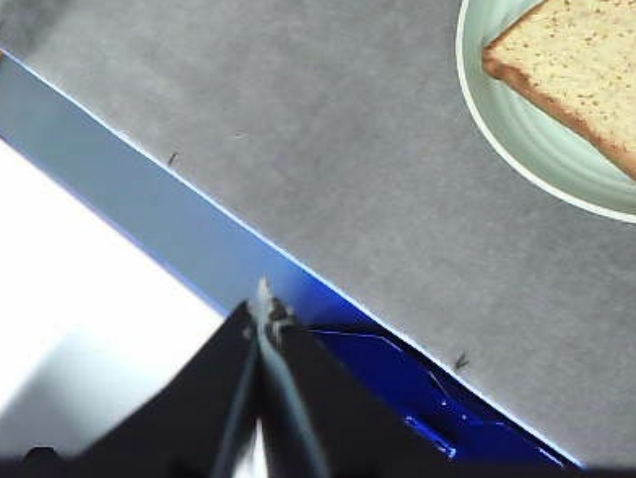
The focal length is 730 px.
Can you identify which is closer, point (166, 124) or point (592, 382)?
point (592, 382)

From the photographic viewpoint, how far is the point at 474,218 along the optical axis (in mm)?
376

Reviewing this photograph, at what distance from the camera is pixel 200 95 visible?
461 mm

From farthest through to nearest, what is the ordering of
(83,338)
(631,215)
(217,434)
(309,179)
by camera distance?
(83,338) > (309,179) > (631,215) > (217,434)

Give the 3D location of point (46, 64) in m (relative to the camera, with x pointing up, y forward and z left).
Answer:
(0.130, 0.524, 0.202)

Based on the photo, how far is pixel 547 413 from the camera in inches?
13.59

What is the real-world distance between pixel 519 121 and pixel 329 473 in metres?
0.318

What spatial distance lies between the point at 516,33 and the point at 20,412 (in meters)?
0.379

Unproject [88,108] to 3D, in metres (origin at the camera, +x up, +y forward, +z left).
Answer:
(0.091, 0.497, 0.160)

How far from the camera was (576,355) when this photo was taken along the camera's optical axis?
0.345 meters

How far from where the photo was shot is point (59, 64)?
1.703 ft

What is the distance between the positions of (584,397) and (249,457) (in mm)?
260

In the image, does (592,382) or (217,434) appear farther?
(592,382)

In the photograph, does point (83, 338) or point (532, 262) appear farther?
point (83, 338)

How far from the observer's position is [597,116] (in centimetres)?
33.9

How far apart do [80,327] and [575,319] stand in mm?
295

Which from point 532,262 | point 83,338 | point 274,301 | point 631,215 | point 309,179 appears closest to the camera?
point 274,301

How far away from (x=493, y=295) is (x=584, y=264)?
4.3cm

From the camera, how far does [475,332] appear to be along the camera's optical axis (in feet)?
1.194

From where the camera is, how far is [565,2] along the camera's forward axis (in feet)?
1.168

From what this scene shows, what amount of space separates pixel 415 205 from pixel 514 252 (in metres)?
0.055

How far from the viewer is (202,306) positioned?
17.07 inches

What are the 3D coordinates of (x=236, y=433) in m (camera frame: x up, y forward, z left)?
(-0.025, 0.097, 0.011)
